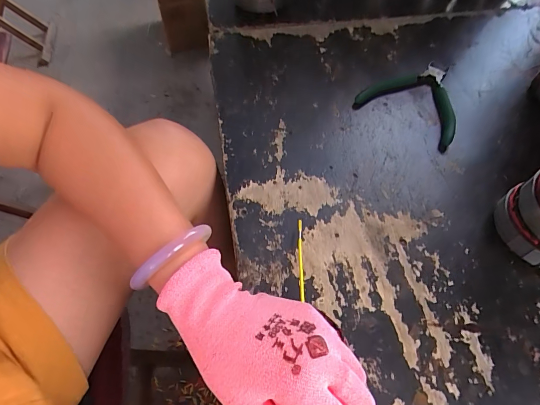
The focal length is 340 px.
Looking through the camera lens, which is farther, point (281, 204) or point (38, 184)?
point (38, 184)

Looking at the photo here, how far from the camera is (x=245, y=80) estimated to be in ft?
1.61

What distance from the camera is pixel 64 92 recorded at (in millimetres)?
272

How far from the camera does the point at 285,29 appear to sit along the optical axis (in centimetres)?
55.1

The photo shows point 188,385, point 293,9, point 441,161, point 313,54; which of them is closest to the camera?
point 441,161

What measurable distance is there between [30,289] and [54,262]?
3.5cm

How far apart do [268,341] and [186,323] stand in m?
0.06

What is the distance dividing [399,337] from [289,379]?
0.15m

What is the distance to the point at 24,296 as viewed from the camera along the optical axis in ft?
1.09

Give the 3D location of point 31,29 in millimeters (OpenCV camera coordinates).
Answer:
(-1056, -767, 1526)

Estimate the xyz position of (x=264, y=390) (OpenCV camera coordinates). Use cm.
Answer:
(-0.3, 10.4, 19.1)

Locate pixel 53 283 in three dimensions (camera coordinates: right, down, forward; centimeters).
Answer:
(-21.1, 7.9, 33.6)

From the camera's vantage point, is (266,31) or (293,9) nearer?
(266,31)

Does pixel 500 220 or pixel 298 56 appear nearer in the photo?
pixel 500 220

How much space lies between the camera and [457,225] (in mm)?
362

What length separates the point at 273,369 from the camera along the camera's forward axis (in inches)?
7.49

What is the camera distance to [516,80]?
1.597 ft

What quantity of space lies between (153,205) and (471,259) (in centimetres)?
30.1

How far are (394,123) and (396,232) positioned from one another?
160 mm

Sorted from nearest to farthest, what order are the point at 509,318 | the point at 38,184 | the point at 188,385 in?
the point at 509,318
the point at 188,385
the point at 38,184

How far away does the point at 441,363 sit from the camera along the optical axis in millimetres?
284

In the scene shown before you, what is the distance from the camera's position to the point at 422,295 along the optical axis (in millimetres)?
315

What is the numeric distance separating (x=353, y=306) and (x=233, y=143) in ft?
0.74
